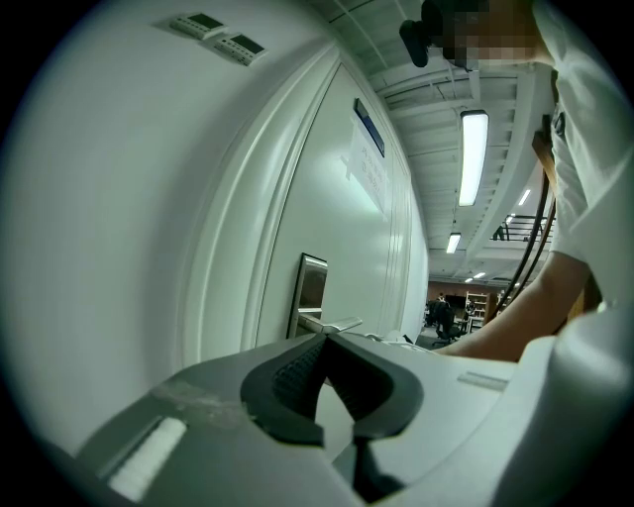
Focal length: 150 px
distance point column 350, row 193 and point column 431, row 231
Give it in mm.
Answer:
About 2943 mm, straight-line.
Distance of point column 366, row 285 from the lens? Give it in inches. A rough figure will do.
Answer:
It's roughly 19 in from the lens.
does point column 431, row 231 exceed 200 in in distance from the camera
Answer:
No.
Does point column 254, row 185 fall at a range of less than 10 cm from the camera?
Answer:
No.
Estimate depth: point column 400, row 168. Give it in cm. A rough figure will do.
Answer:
Around 85 cm.
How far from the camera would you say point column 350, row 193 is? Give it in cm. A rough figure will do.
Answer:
The camera is 39 cm from point column 350, row 193.
